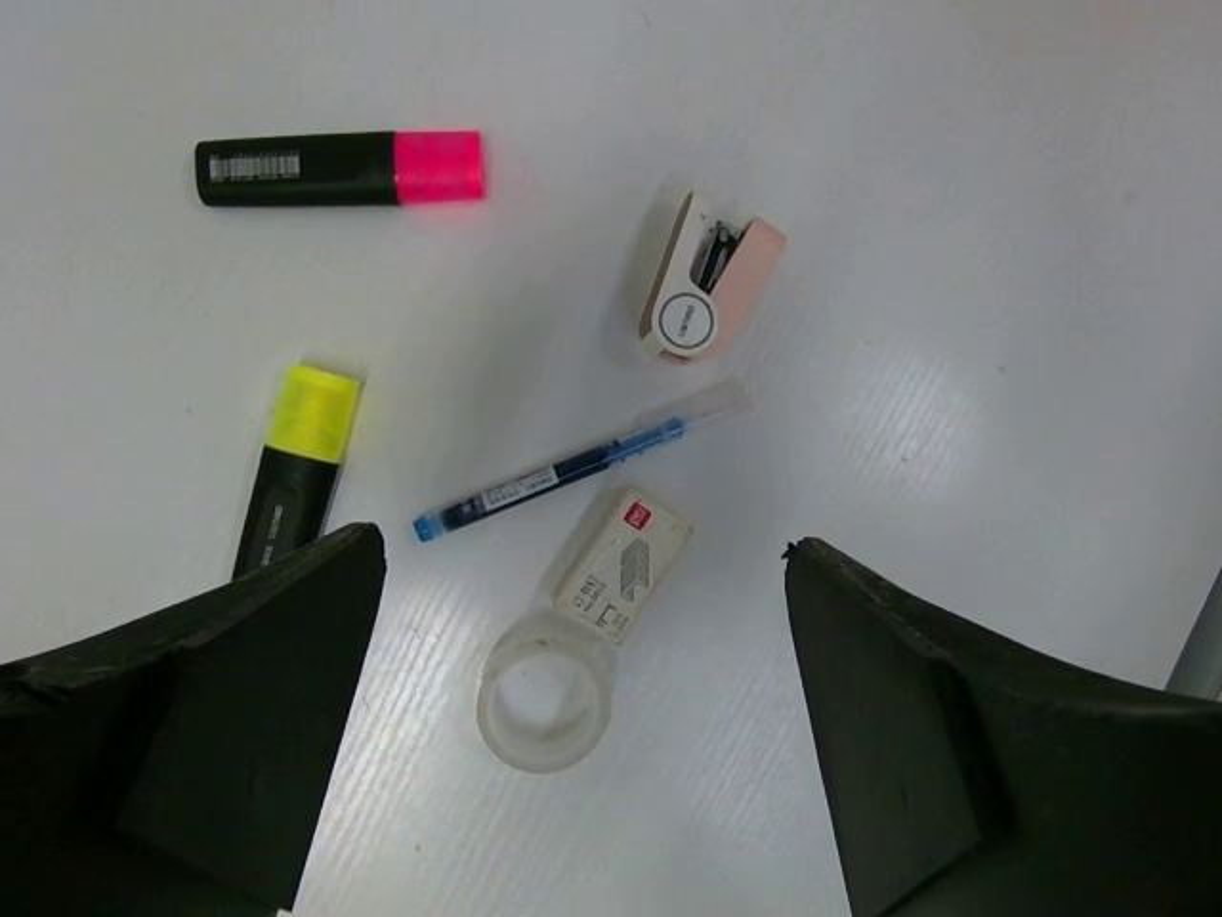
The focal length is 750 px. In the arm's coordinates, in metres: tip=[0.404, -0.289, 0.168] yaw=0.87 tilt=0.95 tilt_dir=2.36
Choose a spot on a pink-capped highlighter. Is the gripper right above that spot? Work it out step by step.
Pink-capped highlighter: pixel (384, 167)
Where the gripper would land: (553, 530)
Offset right in the image: about -0.065 m
Offset up in the image: about 0.133 m
Image right, in the arm's axes = (cos(yaw), sin(yaw)) = (cos(0.87), sin(0.87)) = (0.645, 0.764)
Image up, in the arm's axes = (-sin(yaw), cos(yaw)) = (-0.764, 0.645)
Move = offset right * image right + offset up * image up = -0.065 * (0.645, 0.764) + 0.133 * (-0.764, 0.645) = (-0.144, 0.036) m
Goal = tip + move = (0.404, -0.289) + (-0.144, 0.036) = (0.260, -0.253) m
Length of the move = sqrt((-0.144)^2 + 0.036^2) = 0.148 m
Lined up (within 0.02 m)? 0.148 >= 0.02, so no
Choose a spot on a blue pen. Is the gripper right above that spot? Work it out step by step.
Blue pen: pixel (722, 400)
Where the gripper would land: (553, 530)
Offset right in the image: about 0.068 m
Offset up in the image: about 0.054 m
Image right, in the arm's axes = (cos(yaw), sin(yaw)) = (cos(0.87), sin(0.87)) = (0.645, 0.764)
Image up, in the arm's axes = (-sin(yaw), cos(yaw)) = (-0.764, 0.645)
Move = offset right * image right + offset up * image up = 0.068 * (0.645, 0.764) + 0.054 * (-0.764, 0.645) = (0.003, 0.087) m
Goal = tip + move = (0.404, -0.289) + (0.003, 0.087) = (0.407, -0.202) m
Length of the move = sqrt(0.003^2 + 0.087^2) = 0.087 m
Lined up (within 0.02 m)? 0.087 >= 0.02, so no
